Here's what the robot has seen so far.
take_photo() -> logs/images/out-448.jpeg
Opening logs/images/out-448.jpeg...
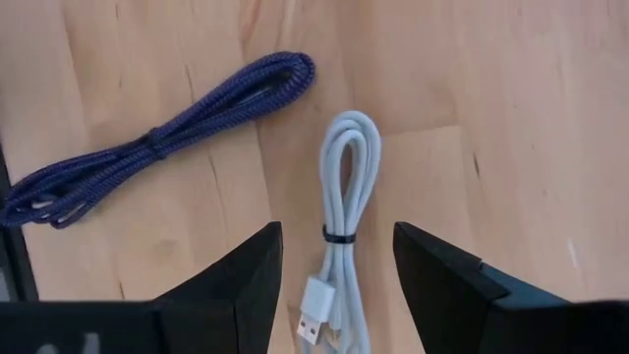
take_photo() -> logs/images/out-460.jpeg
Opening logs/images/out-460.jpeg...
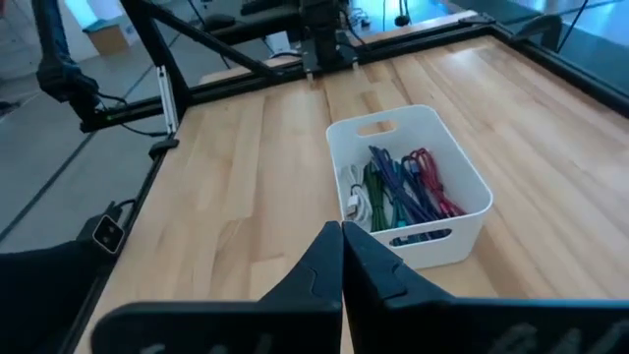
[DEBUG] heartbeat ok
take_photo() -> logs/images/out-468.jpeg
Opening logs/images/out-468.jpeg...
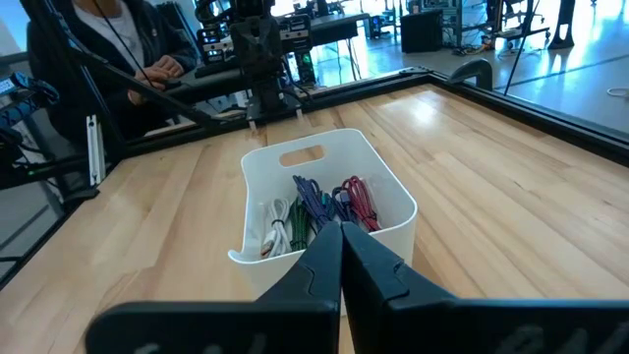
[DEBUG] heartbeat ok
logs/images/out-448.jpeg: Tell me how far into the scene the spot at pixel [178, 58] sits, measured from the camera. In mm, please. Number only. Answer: 158
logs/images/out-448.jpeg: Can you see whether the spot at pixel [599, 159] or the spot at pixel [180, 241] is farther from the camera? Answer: spot at pixel [180, 241]
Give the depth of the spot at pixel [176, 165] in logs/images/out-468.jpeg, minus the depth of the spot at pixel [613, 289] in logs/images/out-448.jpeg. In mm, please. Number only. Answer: 477
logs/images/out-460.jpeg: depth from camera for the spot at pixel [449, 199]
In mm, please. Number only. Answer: 377
